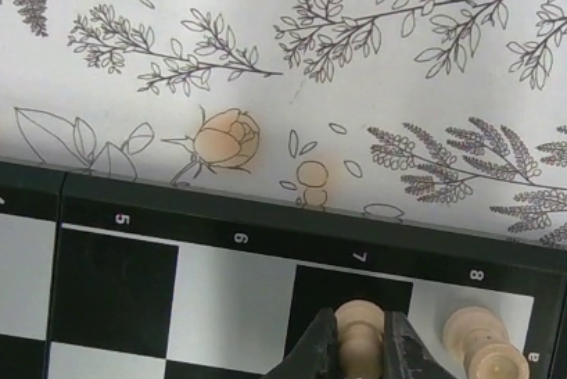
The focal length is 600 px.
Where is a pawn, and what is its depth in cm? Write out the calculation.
Position in the image: (476, 343)
Edges: (463, 369), (508, 339)
Apparent size = √((508 − 463)² + (369 − 339)²) = 54 px
Real size ≈ 1.2 cm
Depth = focal length × real size ÷ apparent size = 600 × 1.2 ÷ 54 = 13.3 cm
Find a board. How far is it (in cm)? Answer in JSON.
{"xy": [3, 292], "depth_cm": 16.0}
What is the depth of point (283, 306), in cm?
16.2
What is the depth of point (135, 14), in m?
0.166
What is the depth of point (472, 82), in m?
0.170
